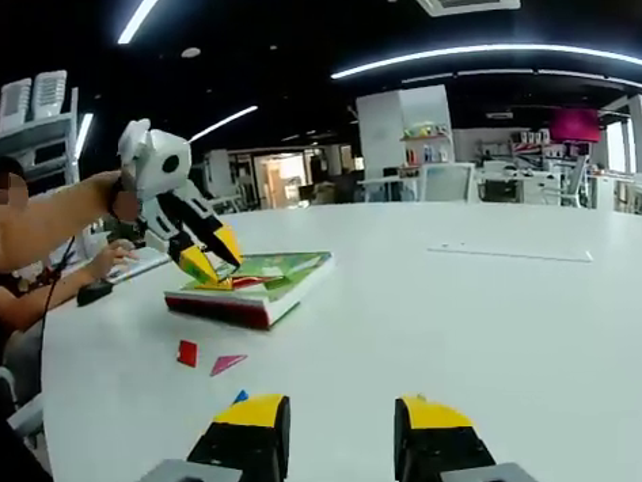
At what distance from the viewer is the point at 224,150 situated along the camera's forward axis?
208.02 inches

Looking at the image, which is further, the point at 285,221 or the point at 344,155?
the point at 344,155

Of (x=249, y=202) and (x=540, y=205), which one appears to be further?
(x=249, y=202)

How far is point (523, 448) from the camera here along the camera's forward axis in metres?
0.101

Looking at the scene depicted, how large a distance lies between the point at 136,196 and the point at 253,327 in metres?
0.211

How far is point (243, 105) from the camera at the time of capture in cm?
460.4

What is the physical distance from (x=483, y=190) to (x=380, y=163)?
2.509 meters

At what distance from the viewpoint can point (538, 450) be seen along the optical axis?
0.095 m

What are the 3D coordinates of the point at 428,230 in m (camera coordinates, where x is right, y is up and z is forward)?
(0.242, 0.027, 0.620)

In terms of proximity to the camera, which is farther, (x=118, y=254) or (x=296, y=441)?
(x=118, y=254)

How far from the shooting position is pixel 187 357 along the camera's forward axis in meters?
0.257

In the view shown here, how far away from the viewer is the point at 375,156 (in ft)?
17.315

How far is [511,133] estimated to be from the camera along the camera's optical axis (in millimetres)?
4348

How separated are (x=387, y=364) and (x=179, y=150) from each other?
0.311 metres

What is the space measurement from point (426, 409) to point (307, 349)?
0.180 meters

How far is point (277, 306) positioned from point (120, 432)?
0.717ft

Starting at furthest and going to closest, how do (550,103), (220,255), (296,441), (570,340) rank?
1. (550,103)
2. (220,255)
3. (570,340)
4. (296,441)

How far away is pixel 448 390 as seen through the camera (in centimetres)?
17.0

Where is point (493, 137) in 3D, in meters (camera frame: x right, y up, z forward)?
(3.229, 2.061, 4.524)

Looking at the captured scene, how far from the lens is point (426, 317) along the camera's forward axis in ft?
0.899

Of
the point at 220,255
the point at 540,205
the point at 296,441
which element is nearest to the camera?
the point at 296,441

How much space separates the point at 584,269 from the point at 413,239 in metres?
0.342

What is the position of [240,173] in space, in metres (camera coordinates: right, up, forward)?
(-1.556, 1.330, 5.327)
